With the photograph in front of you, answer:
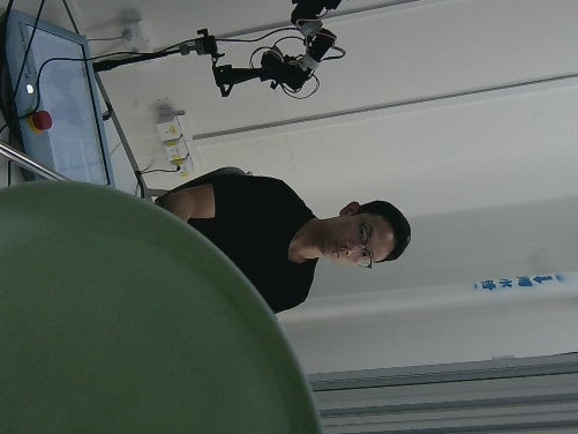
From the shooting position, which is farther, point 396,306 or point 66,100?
point 396,306

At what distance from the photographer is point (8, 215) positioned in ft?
0.573

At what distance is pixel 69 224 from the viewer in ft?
0.588

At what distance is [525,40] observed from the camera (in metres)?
2.200

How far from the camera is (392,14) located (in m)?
2.192

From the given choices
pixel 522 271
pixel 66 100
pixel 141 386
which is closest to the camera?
pixel 141 386

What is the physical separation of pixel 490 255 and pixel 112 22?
2104 mm

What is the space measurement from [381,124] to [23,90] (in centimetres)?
185.1

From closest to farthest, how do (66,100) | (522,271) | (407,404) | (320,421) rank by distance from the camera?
(320,421) < (407,404) < (66,100) < (522,271)

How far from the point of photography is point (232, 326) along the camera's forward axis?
0.582 ft

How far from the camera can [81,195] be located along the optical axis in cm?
17.3

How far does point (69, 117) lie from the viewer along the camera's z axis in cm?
89.9

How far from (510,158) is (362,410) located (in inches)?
90.18

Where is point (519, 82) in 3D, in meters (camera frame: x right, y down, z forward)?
(0.990, -0.577, 2.286)

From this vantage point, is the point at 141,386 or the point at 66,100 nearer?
the point at 141,386

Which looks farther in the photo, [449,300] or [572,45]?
[449,300]

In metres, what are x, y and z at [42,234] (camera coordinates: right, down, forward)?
(-0.083, 0.006, 0.181)

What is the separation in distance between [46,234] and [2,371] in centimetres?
5.2

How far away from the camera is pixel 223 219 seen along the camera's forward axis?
5.073 feet

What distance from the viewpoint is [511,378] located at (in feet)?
1.305

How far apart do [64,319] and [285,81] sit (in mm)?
843

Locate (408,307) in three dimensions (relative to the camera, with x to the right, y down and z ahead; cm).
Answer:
(57.5, 43.4, 257.8)

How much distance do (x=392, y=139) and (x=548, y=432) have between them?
213.7cm
